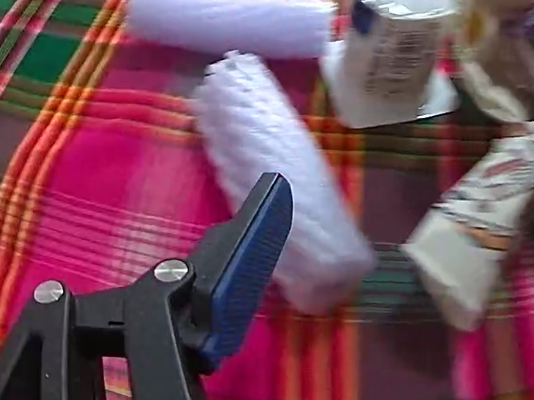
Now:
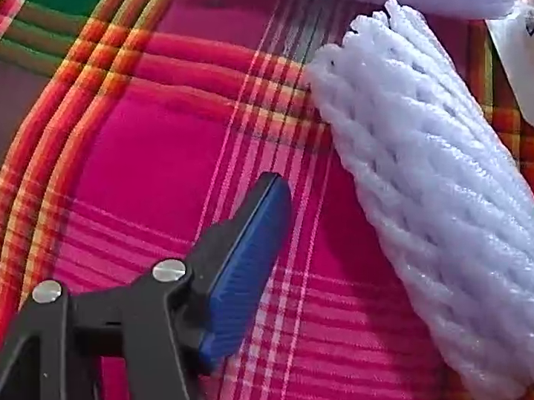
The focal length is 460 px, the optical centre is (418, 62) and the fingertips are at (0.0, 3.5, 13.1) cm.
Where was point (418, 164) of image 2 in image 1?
[244, 146]
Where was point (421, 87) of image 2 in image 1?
[244, 100]
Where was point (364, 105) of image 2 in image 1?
[216, 117]
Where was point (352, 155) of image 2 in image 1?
[212, 148]
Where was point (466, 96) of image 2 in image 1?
[282, 104]
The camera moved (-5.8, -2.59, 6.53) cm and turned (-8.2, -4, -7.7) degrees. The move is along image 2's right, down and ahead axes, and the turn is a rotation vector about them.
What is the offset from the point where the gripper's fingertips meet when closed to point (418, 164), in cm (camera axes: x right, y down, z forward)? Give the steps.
Same point in image 1: (244, 146)
Lens distortion: too large to triangulate
Estimated depth ≈ 10.5 cm
Right of the camera = (x - centre x) × depth / focal length = (418 - 418) × 10.5 / 460 = 0.0 cm
Down from the camera = (y - centre y) × depth / focal length = (164 - 62) × 10.5 / 460 = 2.3 cm
From the fingertips = (right, down, depth) - fingertips = (0.0, 2.3, 10.5) - (0.0, 3.5, 13.1) = (0.0, -1.2, -2.6) cm
Between the fingers? maybe
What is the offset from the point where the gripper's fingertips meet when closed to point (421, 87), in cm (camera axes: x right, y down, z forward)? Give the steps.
Same point in image 1: (244, 100)
Lens distortion: too large to triangulate
Estimated depth ≈ 11.5 cm
Right of the camera = (x - centre x) × depth / focal length = (421 - 418) × 11.5 / 460 = 0.1 cm
Down from the camera = (y - centre y) × depth / focal length = (87 - 62) × 11.5 / 460 = 0.6 cm
From the fingertips = (right, down, depth) - fingertips = (0.1, 0.6, 11.5) - (0.0, 3.5, 13.1) = (0.1, -2.9, -1.6) cm
Between the fingers? no
